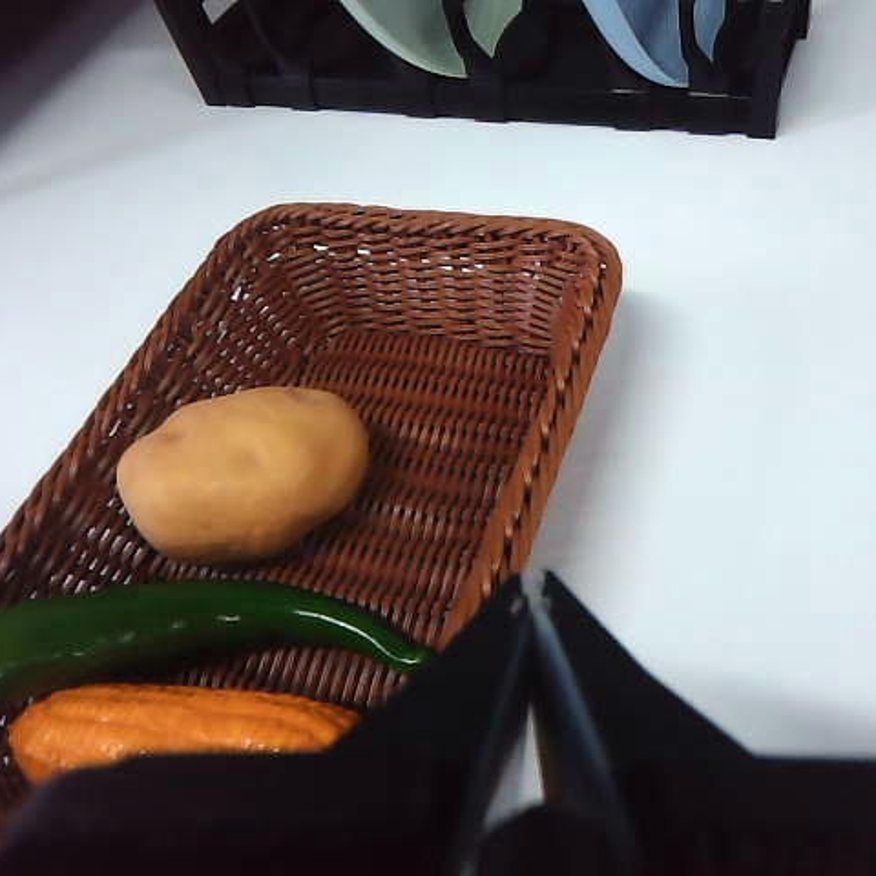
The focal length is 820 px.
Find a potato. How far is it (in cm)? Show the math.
Position in the image: (245, 469)
Opposite edges: (226, 396), (264, 556)
Size in the image = √((264 - 226)² + (556 - 396)²) = 164 px
Actual size ≈ 6.2 cm
Depth = focal length × actual size / size in the image = 820 × 6.2 / 164 = 31.0 cm
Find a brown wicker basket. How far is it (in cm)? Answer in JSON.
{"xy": [458, 327], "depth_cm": 39.5}
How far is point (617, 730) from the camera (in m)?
0.08
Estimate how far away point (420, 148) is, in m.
0.53
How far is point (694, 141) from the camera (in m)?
0.49
